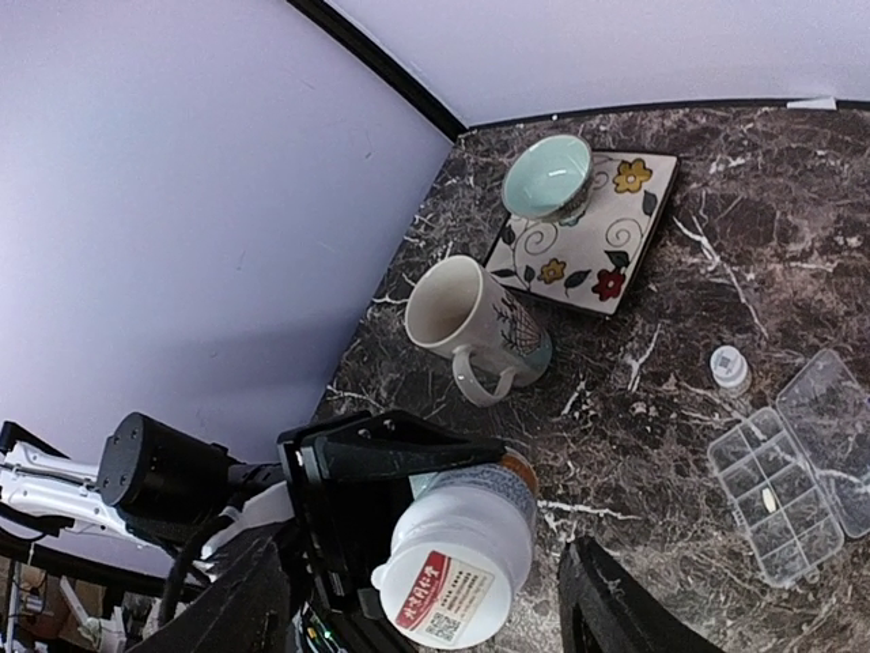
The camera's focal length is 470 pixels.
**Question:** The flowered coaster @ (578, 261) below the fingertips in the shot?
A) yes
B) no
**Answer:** B

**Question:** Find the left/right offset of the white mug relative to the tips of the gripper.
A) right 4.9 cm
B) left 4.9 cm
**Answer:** A

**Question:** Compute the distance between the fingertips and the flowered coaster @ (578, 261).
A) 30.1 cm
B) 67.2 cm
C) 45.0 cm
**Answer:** C

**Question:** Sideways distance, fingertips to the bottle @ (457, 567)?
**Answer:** right 0.9 cm

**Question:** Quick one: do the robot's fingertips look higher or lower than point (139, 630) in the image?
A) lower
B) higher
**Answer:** B

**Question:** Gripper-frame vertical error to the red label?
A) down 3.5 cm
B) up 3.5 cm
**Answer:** A

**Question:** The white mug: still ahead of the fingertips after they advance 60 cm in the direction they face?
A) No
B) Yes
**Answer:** A

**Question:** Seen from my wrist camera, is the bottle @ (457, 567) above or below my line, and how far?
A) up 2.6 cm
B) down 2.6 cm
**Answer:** B

